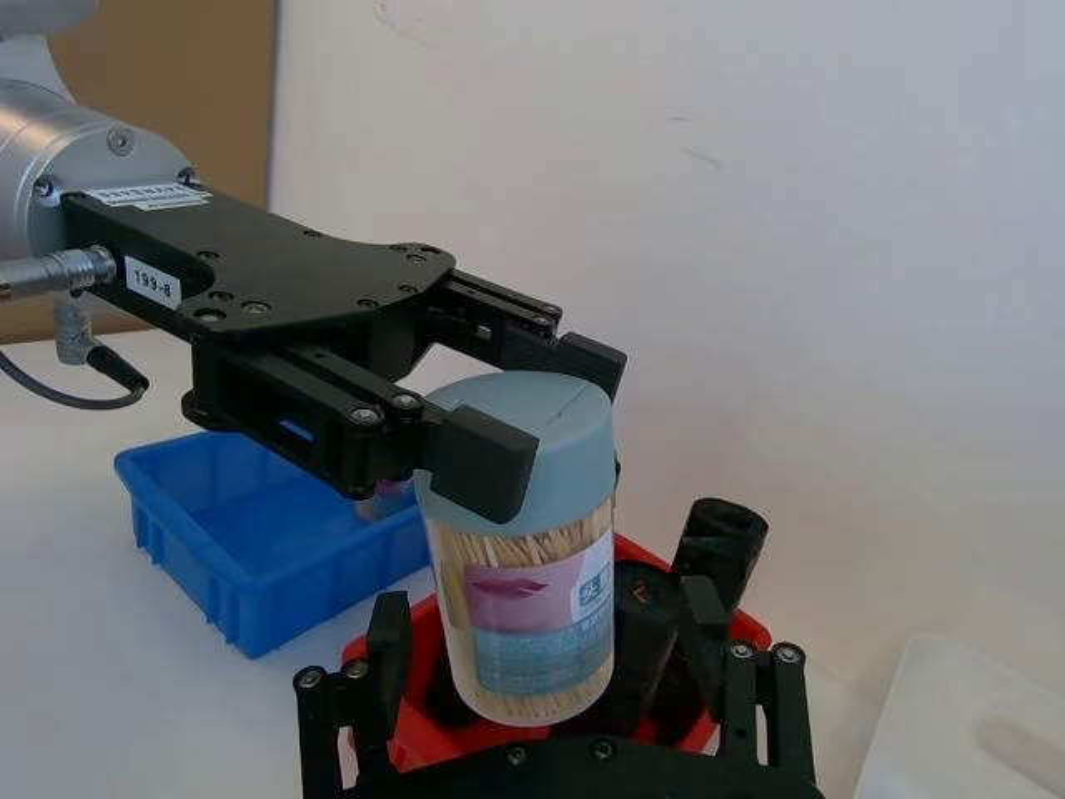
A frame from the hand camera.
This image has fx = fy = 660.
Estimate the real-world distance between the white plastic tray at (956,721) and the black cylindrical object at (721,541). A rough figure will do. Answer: ~201mm
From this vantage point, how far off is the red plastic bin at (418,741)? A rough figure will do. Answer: ~319mm
